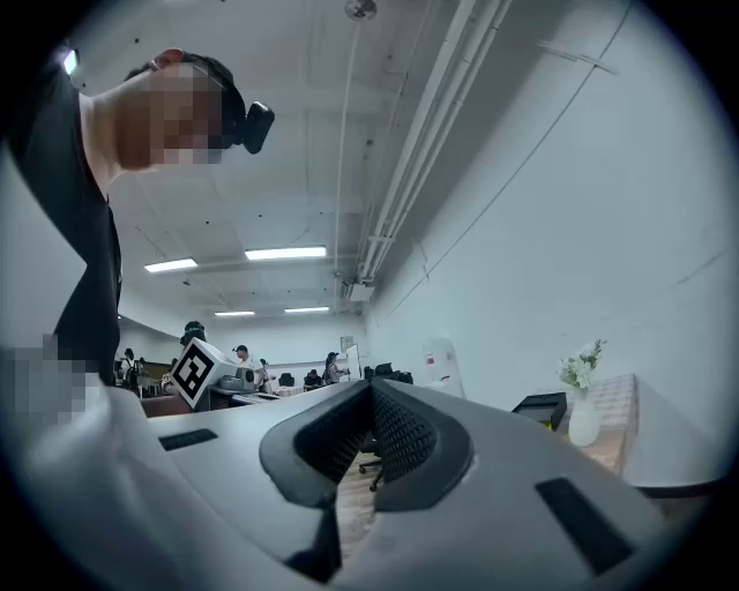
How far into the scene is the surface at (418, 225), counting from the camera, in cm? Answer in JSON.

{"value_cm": 229.8}

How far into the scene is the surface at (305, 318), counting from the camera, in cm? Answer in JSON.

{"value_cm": 549.3}

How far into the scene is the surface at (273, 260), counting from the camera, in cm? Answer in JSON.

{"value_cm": 343.6}

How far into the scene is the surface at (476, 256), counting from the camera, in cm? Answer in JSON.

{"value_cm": 138.8}

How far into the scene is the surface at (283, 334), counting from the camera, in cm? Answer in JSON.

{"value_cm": 519.1}

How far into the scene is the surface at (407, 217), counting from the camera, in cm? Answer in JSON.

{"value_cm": 261.7}

